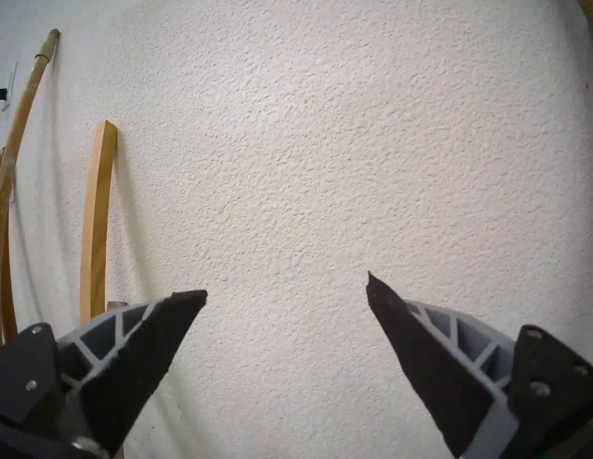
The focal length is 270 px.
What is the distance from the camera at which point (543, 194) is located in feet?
0.54

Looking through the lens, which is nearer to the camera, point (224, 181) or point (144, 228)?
point (224, 181)

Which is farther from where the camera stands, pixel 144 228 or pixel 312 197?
pixel 144 228

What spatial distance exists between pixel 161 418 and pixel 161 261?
0.23 meters

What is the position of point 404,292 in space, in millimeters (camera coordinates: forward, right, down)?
(204, 85, 50)

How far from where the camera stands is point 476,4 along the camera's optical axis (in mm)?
163

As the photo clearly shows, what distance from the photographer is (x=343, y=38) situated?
7.94 inches

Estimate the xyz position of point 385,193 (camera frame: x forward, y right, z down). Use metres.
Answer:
(0.203, 0.069, -0.028)

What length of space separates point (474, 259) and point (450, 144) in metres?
0.09

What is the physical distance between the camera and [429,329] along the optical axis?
7.3 centimetres

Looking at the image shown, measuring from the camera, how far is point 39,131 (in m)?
0.37

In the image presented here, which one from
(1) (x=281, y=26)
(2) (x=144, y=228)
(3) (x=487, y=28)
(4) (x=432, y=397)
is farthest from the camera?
(2) (x=144, y=228)

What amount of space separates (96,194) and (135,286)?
0.12 m

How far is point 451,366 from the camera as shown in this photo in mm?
64

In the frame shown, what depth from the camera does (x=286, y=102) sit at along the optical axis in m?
0.22

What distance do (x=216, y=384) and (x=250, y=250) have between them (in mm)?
161

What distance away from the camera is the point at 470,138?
7.07 inches

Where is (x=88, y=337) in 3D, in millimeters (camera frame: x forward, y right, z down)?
(65, -59, 31)

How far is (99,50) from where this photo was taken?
0.30m

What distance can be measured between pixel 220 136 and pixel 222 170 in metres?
0.03

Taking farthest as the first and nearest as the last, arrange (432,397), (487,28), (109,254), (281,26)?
1. (109,254)
2. (281,26)
3. (487,28)
4. (432,397)

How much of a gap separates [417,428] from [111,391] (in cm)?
25.3

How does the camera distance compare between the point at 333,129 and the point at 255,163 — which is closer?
the point at 333,129
